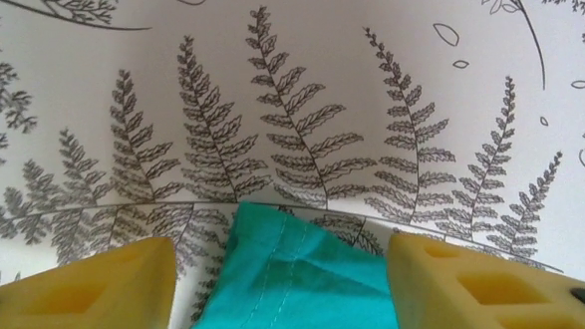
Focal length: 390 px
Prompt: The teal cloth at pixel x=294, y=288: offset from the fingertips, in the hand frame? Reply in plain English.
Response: Roughly 0.4 cm right, 1.6 cm down and 0.3 cm forward.

